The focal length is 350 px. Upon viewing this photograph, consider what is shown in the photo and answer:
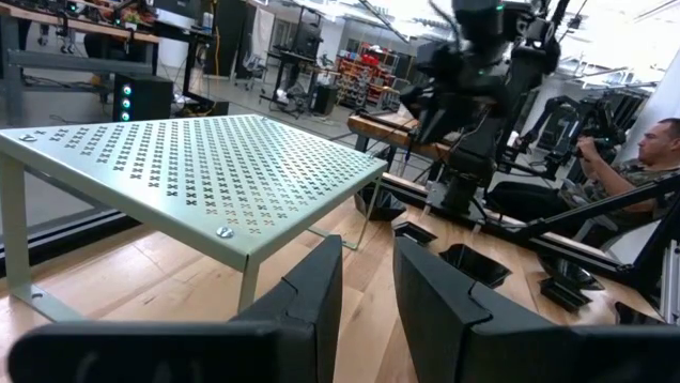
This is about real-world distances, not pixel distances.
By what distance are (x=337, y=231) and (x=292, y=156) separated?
0.673 feet

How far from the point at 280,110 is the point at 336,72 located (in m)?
0.933

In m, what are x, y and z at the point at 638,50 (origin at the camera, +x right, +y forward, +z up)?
(3.247, 3.711, 1.527)

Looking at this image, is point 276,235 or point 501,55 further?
point 501,55

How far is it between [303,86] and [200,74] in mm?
1289

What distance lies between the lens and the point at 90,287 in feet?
1.003

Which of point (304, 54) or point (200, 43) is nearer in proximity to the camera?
point (200, 43)

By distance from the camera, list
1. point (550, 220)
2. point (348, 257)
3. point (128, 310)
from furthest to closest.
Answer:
point (550, 220)
point (348, 257)
point (128, 310)

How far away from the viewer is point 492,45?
0.502 meters

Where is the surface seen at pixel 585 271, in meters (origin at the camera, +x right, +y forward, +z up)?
(0.451, 0.625, -0.146)

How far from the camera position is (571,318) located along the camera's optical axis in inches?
18.97

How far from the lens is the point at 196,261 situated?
37.8cm

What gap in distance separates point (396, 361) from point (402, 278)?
270mm

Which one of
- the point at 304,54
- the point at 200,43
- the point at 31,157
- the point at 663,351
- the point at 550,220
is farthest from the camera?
the point at 304,54

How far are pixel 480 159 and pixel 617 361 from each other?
27.13 inches

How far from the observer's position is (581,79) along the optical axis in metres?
3.950

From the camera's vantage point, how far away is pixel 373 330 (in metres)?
0.355

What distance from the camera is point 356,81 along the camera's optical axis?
4.532 metres

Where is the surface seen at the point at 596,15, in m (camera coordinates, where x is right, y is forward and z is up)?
(2.832, 3.780, 1.944)

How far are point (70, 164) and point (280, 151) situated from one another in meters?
0.189

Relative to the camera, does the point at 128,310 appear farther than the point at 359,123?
No

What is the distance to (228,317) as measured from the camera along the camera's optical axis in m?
0.317

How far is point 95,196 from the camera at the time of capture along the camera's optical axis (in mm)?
208
